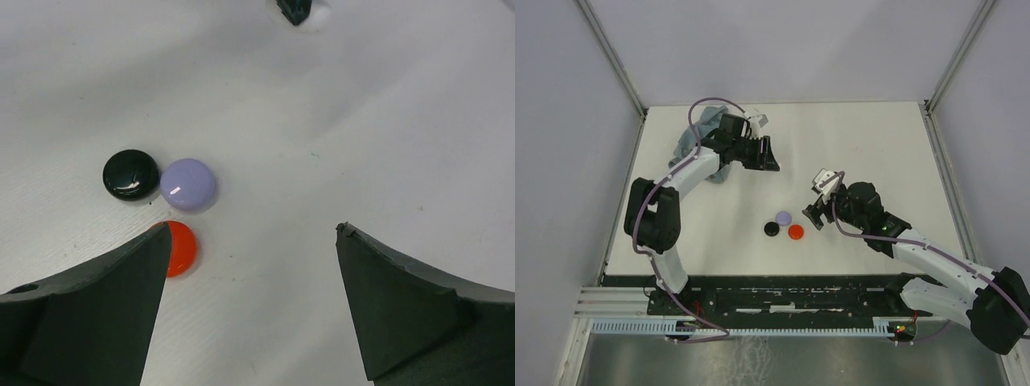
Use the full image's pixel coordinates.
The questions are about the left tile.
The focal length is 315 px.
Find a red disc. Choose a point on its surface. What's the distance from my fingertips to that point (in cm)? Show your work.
Where the fingertips would meet: pixel (253, 229), depth ≈ 14.9 cm
Red disc: pixel (181, 248), depth ≈ 26.7 cm
Ahead = object depth - fingertip depth = 26.7 - 14.9 = 11.8 cm
Right of the fingertips ≈ -6.3 cm
Down from the fingertips ≈ 3.0 cm
Distance = √(ahead² + right² + down²) = √(11.8² + (-6.3)² + 3.0²) = 13.7 cm
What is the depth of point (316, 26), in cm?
38.3
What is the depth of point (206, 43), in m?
0.353
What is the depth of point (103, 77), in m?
0.323
